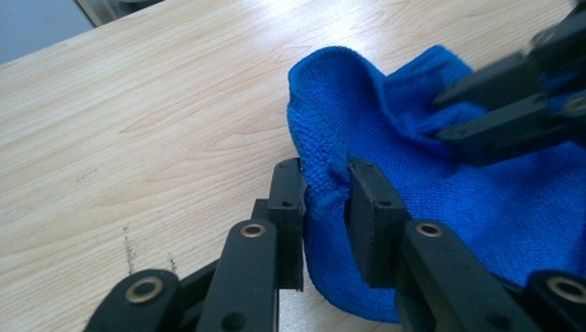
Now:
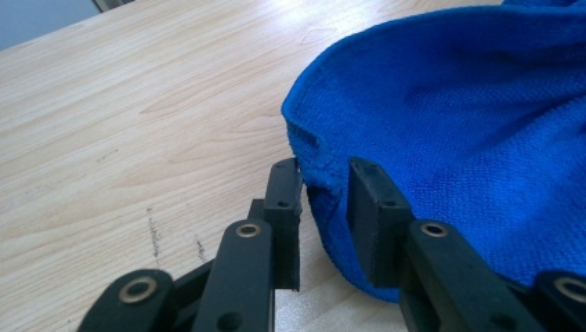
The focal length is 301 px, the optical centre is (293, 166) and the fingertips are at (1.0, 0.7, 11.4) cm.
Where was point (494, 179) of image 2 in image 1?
[443, 201]
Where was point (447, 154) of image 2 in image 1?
[403, 174]
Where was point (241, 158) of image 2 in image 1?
[215, 176]
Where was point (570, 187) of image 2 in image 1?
[514, 208]
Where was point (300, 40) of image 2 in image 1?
[276, 58]
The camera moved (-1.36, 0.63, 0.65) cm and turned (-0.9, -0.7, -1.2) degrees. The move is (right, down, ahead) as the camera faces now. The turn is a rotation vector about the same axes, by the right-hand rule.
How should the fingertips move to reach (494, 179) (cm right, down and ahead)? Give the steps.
Match in image 1: (443, 201)
Lens distortion: small
Without the rotation = (443, 201) rotated by (0.9, 0.7, 1.2) degrees = (447, 200)
Parallax in x = 447 − 494 = -47 px
Pixels from centre = 447 − 293 = 154 px
Depth = (focal length × move right − pixels from centre × move ahead) ÷ parallax = (301 × (-1.36) − 154 × 0.65) ÷ (-47) = (-409.36 − 100.1) ÷ (-47) = -509.46 ÷ (-47) = 10.8 cm
Right of the camera = (x − centre x) × depth ÷ focal length = (494 − 293) × 10.8 ÷ 301 = 7.2 cm
Down from the camera = (y − centre y) × depth ÷ focal length = (179 − 166) × 10.8 ÷ 301 = 0.5 cm
From the fingertips = (right, down, depth) − fingertips = (7.2, 0.5, 10.8) − (1.0, 0.7, 11.4) = (6.2, -0.2, -0.6) cm
Between the fingers? no
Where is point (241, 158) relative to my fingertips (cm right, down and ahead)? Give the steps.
Match in image 1: (215, 176)
Lens distortion: small
Without the rotation = (215, 176) rotated by (0.9, 0.7, 1.2) degrees = (219, 170)
Parallax in x = 219 − 241 = -22 px
Pixels from centre = 219 − 293 = -74 px
Depth = (focal length × move right − pixels from centre × move ahead) ÷ parallax = (301 × (-1.36) − (-74) × 0.65) ÷ (-22) = (-409.36 − (-48.1)) ÷ (-22) = -361.26 ÷ (-22) = 16.4 cm
Right of the camera = (x − centre x) × depth ÷ focal length = (241 − 293) × 16.4 ÷ 301 = -2.8 cm
Down from the camera = (y − centre y) × depth ÷ focal length = (158 − 166) × 16.4 ÷ 301 = -0.4 cm
From the fingertips = (right, down, depth) − fingertips = (-2.8, -0.4, 16.4) − (1.0, 0.7, 11.4) = (-3.8, -1.1, 5.0) cm
Between the fingers? no
